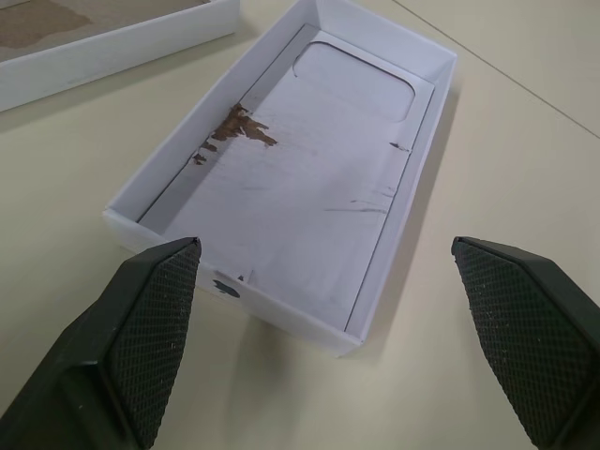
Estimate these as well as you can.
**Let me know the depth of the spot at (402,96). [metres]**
The spot at (402,96) sits about 0.226 metres away.

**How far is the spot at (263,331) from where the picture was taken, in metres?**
I'd estimate 0.134 metres.

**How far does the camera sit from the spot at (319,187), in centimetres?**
It's about 17.4 centimetres away.

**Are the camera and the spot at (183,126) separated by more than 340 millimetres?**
No.

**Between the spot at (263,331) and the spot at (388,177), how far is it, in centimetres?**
It's about 10.0 centimetres.

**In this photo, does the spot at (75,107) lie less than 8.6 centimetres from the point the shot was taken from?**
No.

